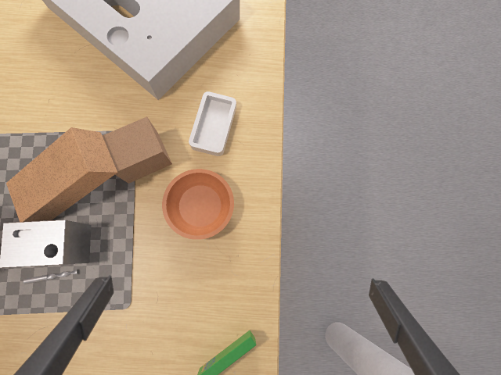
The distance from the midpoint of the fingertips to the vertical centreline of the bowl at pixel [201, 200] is 85 mm.
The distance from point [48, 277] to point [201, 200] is 194 mm.
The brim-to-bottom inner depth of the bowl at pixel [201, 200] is 18 mm.
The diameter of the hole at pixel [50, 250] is 14 mm.
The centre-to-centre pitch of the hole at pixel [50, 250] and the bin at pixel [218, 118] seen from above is 221 mm.
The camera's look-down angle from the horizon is 78 degrees.
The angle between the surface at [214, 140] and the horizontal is 0 degrees.
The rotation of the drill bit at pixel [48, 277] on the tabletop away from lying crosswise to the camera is 11 degrees.
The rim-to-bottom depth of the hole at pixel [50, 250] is 20 mm.
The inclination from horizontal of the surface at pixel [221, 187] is 57 degrees.
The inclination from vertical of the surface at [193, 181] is 38 degrees.
